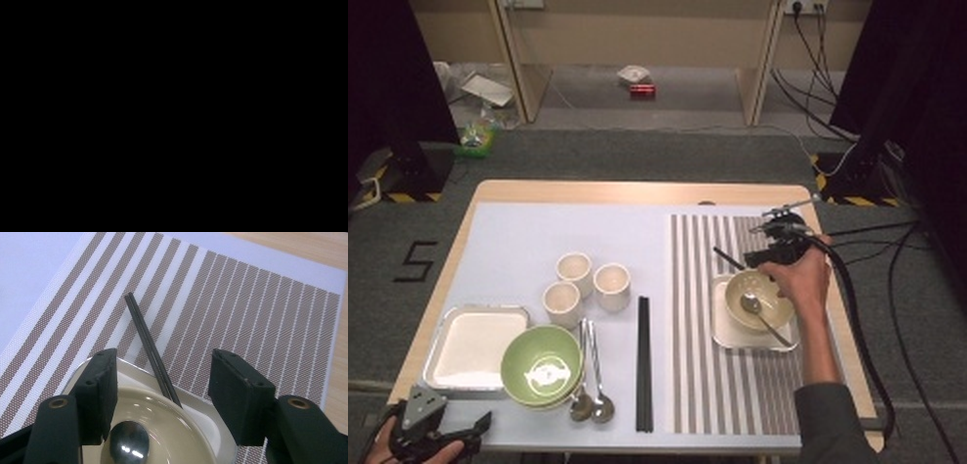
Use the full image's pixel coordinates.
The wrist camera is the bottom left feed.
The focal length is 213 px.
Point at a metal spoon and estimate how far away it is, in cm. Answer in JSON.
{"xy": [129, 444], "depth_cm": 15.7}
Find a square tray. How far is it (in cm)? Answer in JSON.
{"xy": [218, 438], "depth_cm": 18.6}
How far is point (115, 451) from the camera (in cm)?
15.7
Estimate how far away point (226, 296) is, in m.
0.233
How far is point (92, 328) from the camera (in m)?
0.223
